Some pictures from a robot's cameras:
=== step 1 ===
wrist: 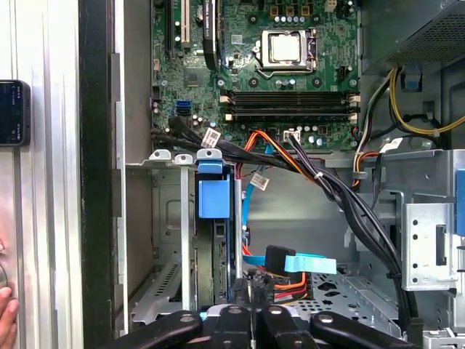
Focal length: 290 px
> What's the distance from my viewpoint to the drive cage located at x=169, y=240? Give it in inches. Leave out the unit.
13.8
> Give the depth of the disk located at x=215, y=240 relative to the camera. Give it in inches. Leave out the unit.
8.1
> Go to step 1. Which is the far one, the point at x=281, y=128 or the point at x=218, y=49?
point at x=281, y=128
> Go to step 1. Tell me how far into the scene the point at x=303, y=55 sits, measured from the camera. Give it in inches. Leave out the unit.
13.2
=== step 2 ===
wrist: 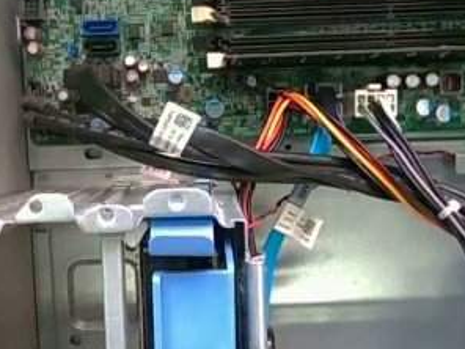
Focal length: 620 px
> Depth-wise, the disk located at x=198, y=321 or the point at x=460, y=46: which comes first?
disk located at x=198, y=321
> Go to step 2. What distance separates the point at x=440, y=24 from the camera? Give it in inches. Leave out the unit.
11.6
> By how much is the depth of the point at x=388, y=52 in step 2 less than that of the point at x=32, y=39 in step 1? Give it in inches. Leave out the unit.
2.9
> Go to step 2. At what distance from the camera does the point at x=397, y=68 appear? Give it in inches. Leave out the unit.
11.6
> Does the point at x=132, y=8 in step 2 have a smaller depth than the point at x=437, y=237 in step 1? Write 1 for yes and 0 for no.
0
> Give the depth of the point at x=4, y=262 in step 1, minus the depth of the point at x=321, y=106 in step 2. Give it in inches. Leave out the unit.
3.3
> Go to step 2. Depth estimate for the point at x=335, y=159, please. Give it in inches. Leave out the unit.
10.1
